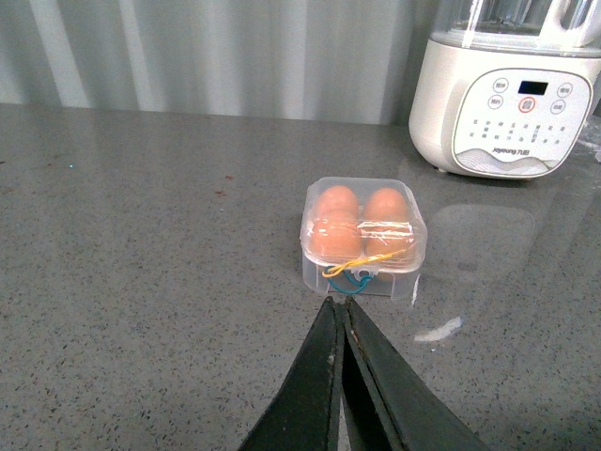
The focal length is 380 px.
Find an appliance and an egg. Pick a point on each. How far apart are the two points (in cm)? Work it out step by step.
Appliance: at (512, 68), depth ≈ 42.0 cm
Egg: at (336, 197), depth ≈ 32.7 cm
Difference across the image ≈ 26.0 cm
Depth difference = 42.0 - 32.7 = 9.3 cm
Total distance = √(difference across the image² + depth difference²) = √(26.0² + 9.3²) = 27.6 cm
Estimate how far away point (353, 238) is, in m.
0.286
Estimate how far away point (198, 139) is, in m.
0.610
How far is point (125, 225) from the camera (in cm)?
37.7
